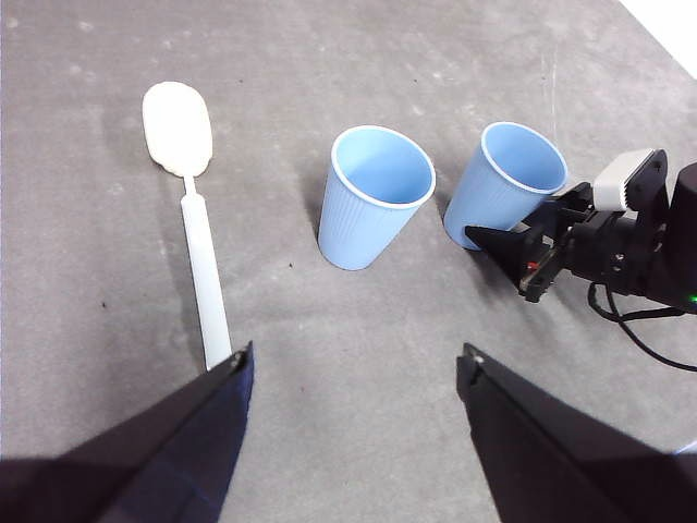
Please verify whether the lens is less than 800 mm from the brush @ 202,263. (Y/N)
Y.

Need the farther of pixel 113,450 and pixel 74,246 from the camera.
pixel 74,246

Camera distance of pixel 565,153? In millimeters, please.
It's about 640 mm away.

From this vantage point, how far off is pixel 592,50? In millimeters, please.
Approximately 823 mm.

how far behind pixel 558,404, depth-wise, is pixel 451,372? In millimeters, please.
It's 321 mm farther away.

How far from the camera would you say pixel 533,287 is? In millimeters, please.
Maybe 396 mm.

